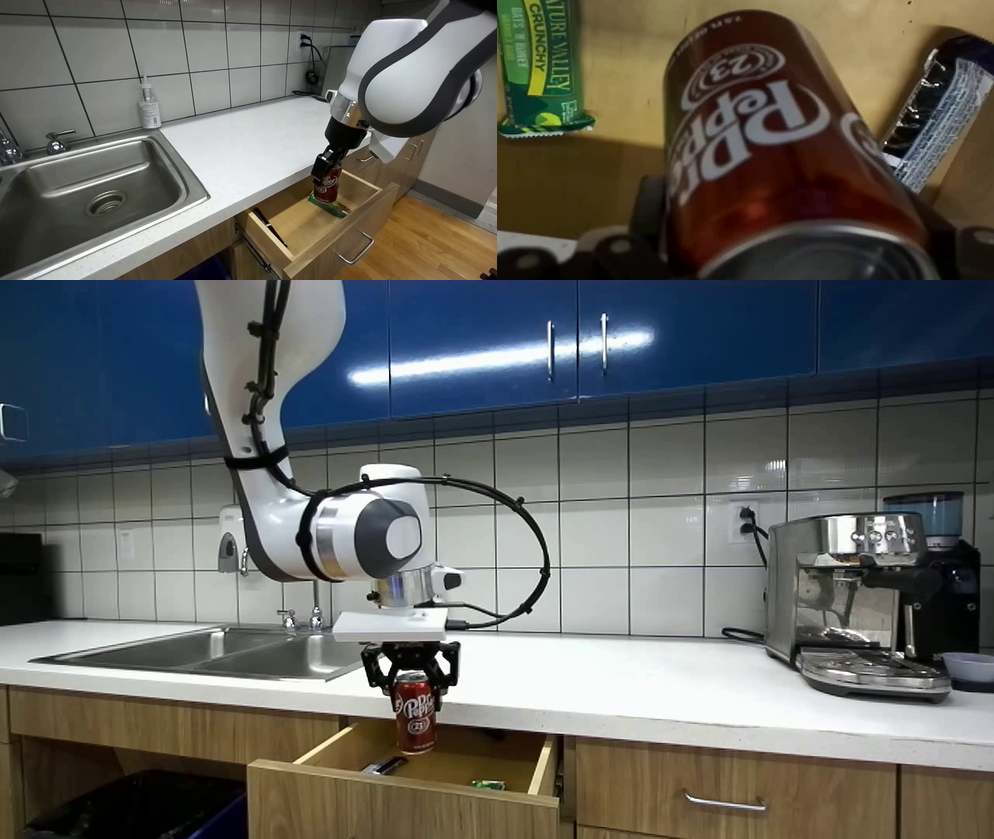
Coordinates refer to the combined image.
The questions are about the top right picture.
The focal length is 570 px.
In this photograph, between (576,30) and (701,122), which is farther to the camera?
(576,30)

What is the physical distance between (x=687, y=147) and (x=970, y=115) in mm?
234

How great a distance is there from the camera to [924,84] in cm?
32.8

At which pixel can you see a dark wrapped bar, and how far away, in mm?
[947, 110], 335 mm

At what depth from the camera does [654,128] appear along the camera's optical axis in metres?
0.342

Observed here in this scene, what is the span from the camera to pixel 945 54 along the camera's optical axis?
322 millimetres

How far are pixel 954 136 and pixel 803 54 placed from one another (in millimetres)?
198

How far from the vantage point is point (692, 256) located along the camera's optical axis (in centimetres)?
12.3

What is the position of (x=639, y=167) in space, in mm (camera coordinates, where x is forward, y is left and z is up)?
(354, 67, -17)

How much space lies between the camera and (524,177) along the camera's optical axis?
35.0 cm

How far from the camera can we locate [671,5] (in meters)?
0.302

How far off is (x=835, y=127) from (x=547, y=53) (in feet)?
0.624

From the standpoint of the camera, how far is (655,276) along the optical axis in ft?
0.347

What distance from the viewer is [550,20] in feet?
0.898

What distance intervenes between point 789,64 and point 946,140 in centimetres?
20.6

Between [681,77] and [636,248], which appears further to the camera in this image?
[681,77]

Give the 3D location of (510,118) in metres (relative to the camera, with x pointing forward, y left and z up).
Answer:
(0.304, 0.130, 0.012)

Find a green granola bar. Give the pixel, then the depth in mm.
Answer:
[538,39], 277 mm

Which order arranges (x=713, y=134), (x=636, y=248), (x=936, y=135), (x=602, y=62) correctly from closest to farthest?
(x=636, y=248), (x=713, y=134), (x=602, y=62), (x=936, y=135)
